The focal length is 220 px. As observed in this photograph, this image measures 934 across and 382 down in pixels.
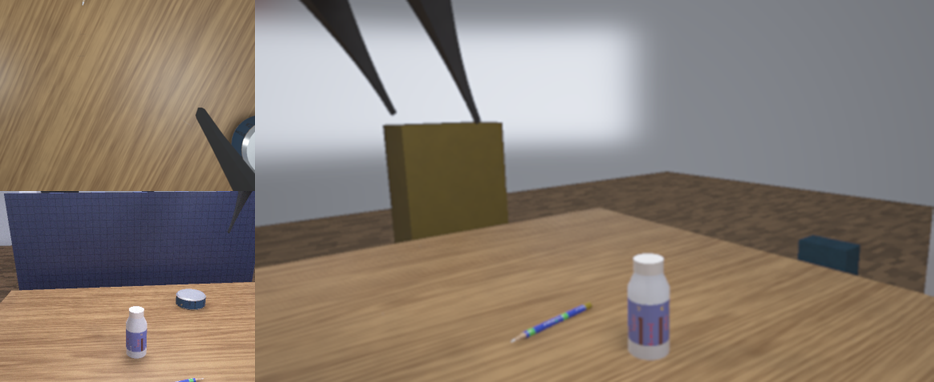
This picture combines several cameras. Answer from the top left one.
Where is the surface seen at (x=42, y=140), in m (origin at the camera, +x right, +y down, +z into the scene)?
(-0.137, 0.072, 0.341)

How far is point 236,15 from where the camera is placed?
0.34 meters

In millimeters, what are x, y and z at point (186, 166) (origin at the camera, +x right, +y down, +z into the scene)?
(88, 109, 360)

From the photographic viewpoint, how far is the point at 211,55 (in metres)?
0.34

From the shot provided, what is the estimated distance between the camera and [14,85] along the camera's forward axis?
327 mm

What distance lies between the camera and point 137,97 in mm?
343

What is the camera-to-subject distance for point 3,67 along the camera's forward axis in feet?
1.06

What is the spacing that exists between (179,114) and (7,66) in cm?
27.8

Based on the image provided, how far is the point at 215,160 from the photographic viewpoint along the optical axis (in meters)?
0.36

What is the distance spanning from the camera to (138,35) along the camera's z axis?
0.33 m

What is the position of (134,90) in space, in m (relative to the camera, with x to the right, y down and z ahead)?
(0.010, -0.008, 0.341)

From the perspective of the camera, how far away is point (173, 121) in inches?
13.81

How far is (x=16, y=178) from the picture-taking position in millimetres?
345

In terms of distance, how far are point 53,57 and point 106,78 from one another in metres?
0.09
